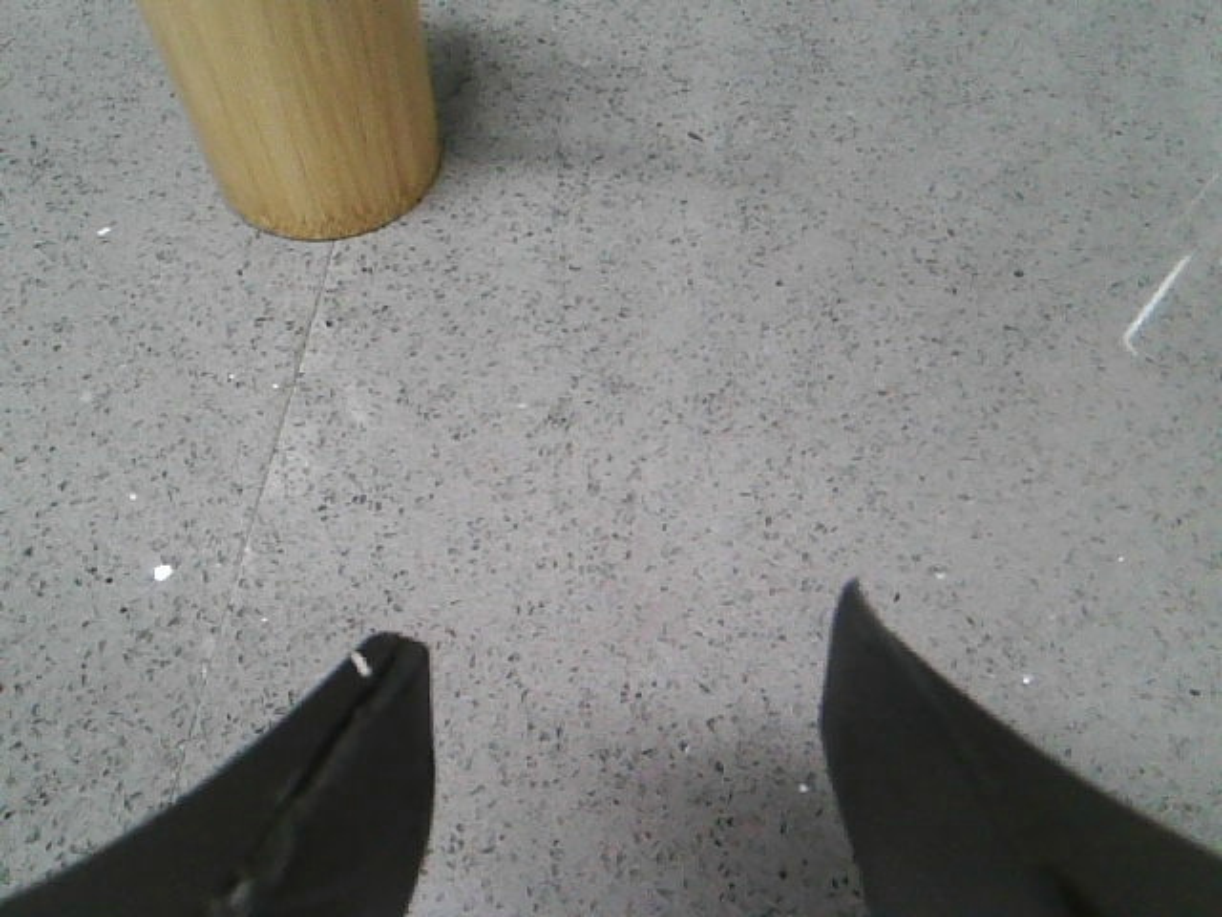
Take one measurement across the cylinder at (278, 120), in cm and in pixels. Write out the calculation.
Real size ≈ 7.8 cm
Endpoints: (189, 120), (436, 120)
Size in pixels = 436 − 189 = 247 px
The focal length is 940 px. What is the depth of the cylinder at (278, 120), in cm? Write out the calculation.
Depth = focal length × real size / size in pixels = 940 × 7.8 / 247 = 29.7 cm
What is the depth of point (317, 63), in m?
0.27
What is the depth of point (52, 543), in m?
0.27
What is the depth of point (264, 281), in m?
0.32
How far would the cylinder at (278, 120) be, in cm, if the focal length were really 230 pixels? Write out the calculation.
Depth = focal length × real size / size in pixels = 230 × 7.8 / 247 = 7.3 cm
